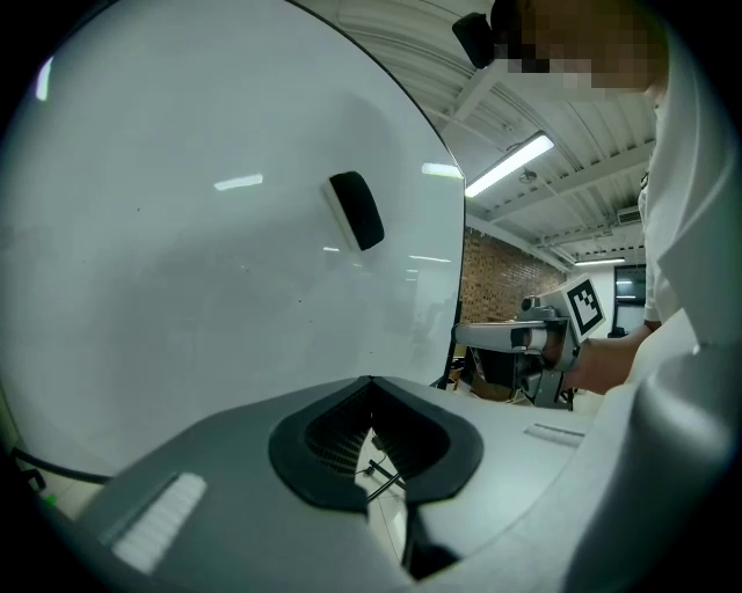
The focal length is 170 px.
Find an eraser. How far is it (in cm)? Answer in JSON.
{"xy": [356, 210], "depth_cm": 23.1}
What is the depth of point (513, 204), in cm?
244.5
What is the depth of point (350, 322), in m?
0.28
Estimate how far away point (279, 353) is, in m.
0.20
